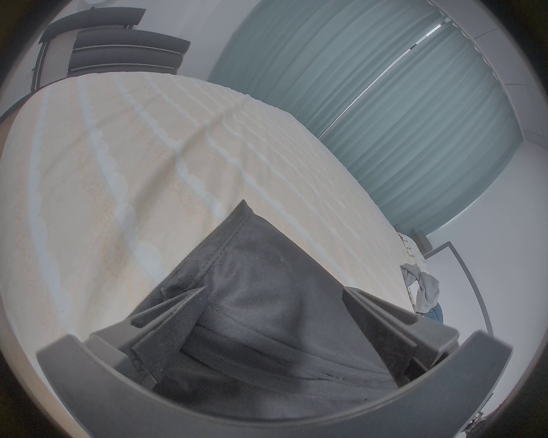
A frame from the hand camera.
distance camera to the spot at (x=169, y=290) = 77 millimeters
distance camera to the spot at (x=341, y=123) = 1195 millimeters
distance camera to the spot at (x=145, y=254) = 80 millimeters
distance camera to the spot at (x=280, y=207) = 206 millimeters
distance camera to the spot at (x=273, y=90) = 1292 millimeters
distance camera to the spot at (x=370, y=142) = 1171 millimeters
